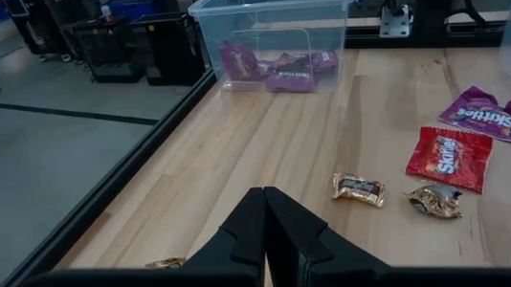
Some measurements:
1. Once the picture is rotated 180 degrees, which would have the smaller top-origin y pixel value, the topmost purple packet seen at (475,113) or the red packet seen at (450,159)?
the red packet
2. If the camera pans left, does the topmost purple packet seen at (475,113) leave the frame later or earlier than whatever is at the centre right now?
earlier
